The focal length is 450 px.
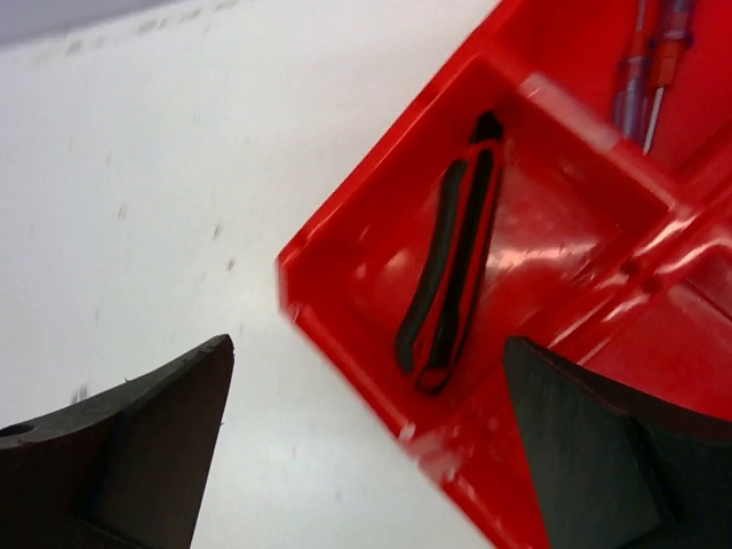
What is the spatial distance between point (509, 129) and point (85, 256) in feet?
1.08

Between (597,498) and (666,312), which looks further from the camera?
(666,312)

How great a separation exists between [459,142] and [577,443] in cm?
19.1

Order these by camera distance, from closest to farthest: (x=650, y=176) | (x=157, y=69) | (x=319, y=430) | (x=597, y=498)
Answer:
1. (x=597, y=498)
2. (x=650, y=176)
3. (x=319, y=430)
4. (x=157, y=69)

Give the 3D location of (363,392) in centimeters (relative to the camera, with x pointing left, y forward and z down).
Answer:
(0.4, 23.8, 6.1)

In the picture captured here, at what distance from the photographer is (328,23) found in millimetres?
310

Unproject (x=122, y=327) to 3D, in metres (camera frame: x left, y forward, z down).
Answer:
(0.191, 0.343, 0.039)

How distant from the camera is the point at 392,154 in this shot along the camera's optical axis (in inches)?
8.59

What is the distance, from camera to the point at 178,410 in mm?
108

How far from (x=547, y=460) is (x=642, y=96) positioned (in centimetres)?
22.4

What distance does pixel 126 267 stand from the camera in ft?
1.13

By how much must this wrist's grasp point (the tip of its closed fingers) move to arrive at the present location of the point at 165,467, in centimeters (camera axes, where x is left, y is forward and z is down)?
(4.4, -4.8, 1.9)

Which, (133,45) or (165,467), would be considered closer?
(165,467)

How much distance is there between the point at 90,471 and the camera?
7.4 centimetres

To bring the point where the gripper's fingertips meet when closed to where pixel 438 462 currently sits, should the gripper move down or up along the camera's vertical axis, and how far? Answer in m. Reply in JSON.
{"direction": "down", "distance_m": 0.071}

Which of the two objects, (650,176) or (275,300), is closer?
(650,176)

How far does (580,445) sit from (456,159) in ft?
0.62

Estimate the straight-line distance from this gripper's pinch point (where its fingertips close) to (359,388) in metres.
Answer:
0.10

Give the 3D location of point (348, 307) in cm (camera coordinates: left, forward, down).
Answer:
(1.4, 27.3, 1.8)

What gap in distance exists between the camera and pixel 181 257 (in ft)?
1.09

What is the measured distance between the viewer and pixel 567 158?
0.23 m

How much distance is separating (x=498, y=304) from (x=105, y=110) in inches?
13.30

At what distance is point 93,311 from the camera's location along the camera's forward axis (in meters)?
0.35

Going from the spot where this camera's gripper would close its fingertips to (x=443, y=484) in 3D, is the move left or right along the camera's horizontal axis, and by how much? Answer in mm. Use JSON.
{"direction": "right", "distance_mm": 38}

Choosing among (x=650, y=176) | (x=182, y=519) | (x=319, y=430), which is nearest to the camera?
(x=182, y=519)

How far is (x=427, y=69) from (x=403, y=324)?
0.546 ft

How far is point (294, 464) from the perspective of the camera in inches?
11.88
